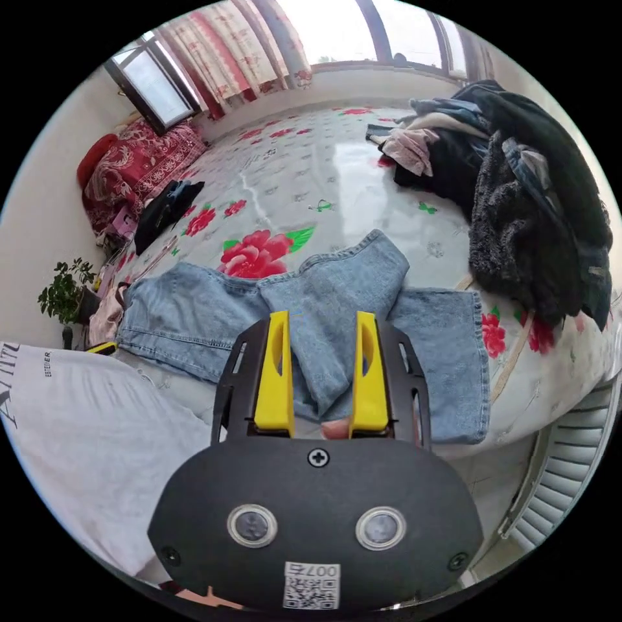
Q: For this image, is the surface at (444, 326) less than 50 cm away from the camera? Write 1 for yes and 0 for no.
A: 1
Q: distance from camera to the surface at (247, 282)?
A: ~31.9 cm
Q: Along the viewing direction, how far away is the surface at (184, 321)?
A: ~34.4 cm
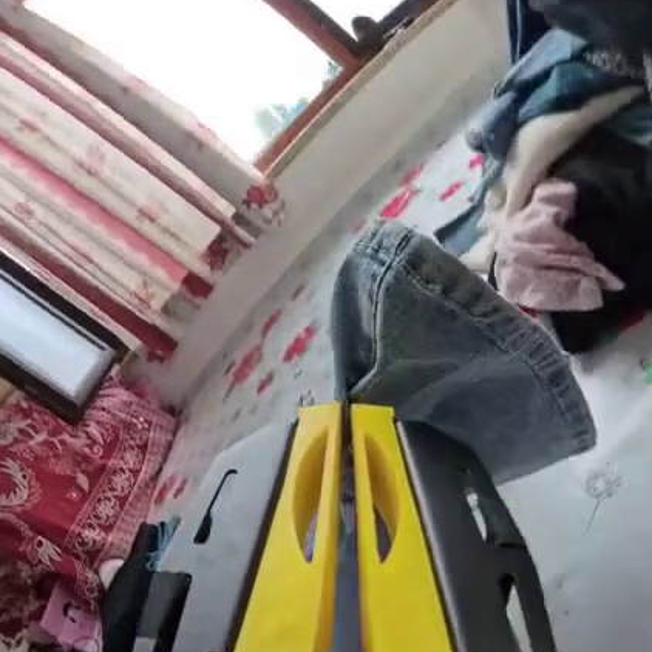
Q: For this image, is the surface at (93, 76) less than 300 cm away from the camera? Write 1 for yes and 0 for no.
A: 1
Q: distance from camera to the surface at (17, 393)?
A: ~155.1 cm
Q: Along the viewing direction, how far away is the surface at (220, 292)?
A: ~190.2 cm
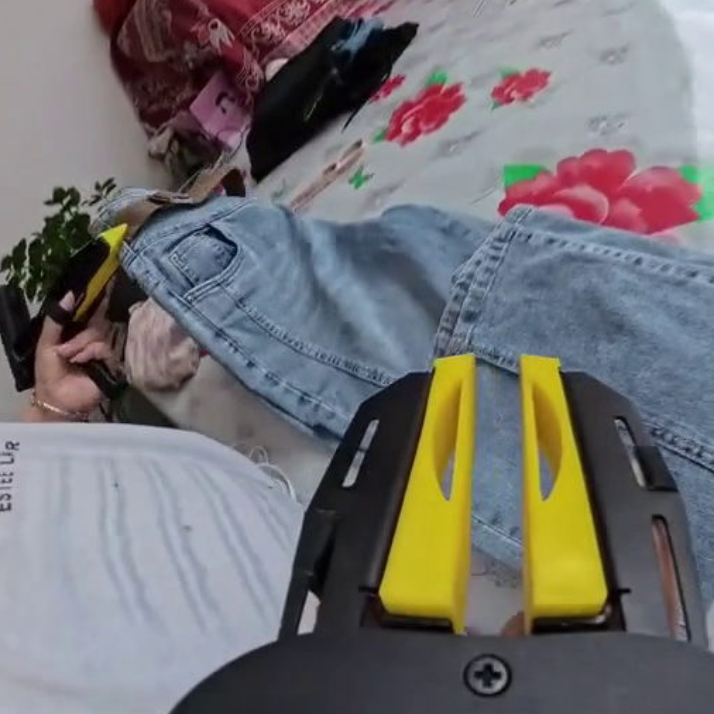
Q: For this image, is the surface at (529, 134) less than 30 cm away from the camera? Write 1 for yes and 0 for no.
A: 0
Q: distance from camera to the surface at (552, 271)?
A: ~25.8 cm
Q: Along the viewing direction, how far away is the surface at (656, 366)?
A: ~18.3 cm
